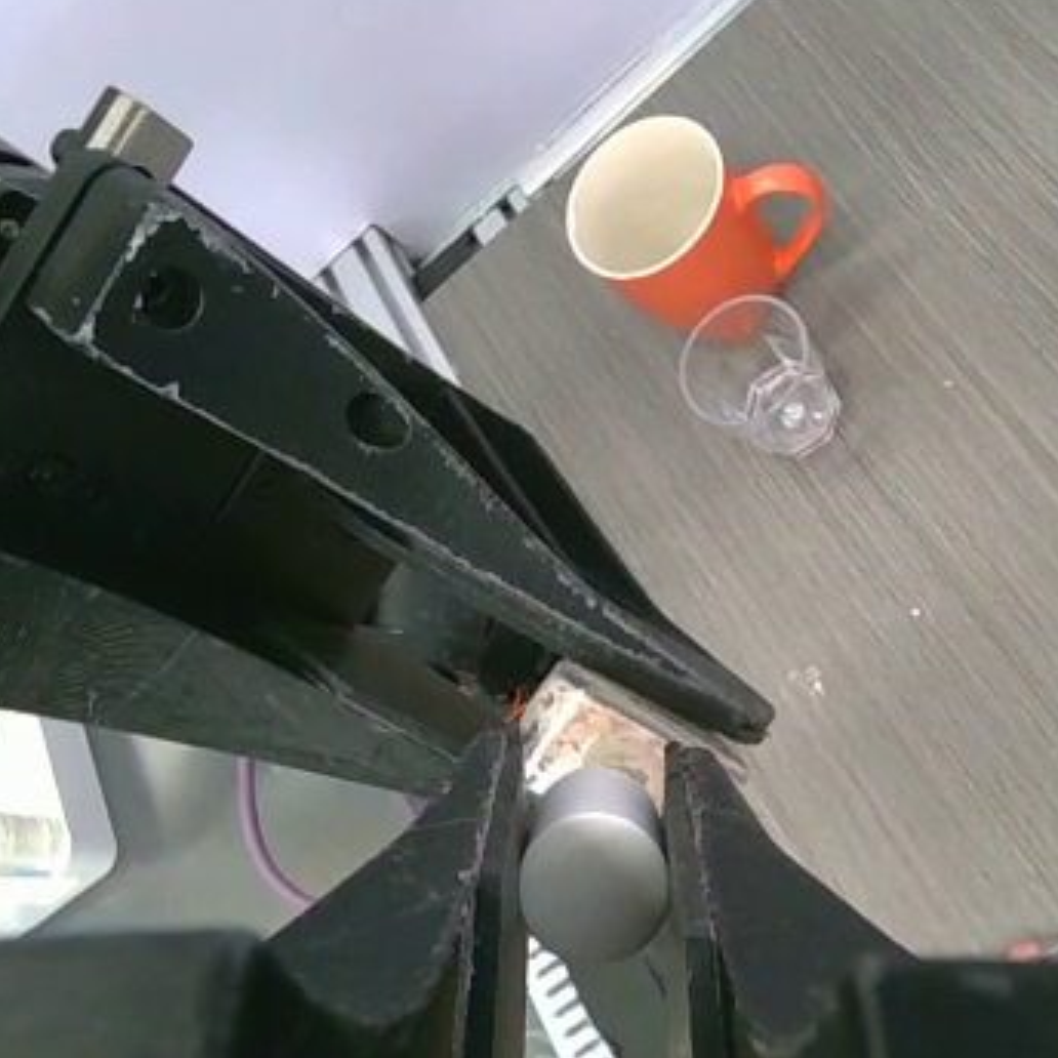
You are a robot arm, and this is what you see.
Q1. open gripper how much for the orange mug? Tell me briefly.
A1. Looks like 7.7 cm.

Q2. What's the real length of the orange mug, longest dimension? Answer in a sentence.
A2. I'd put the orange mug at 11.4 cm.

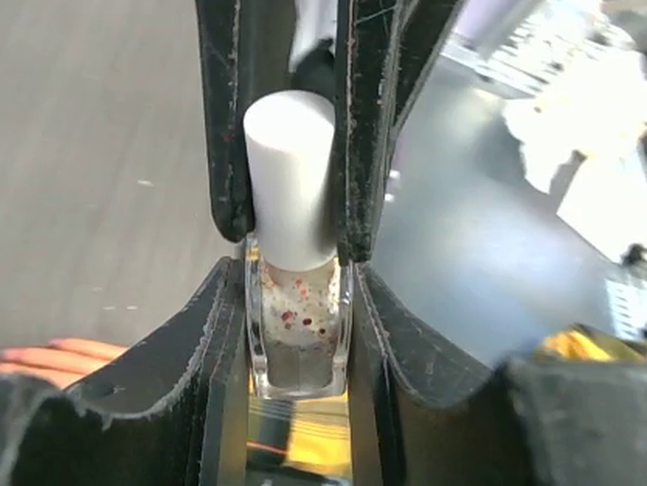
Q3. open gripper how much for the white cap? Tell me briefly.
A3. Looks like 1.2 cm.

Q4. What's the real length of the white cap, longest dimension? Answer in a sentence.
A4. I'd put the white cap at 3.2 cm.

